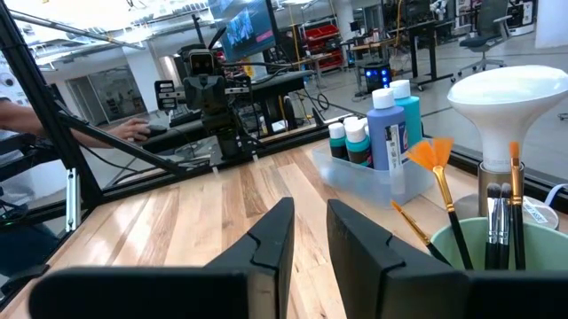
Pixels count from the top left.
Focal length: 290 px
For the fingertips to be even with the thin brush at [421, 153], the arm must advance 0.095 m.
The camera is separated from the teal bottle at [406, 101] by 0.407 m.
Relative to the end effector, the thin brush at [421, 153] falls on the right.
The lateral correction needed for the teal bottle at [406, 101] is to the right.
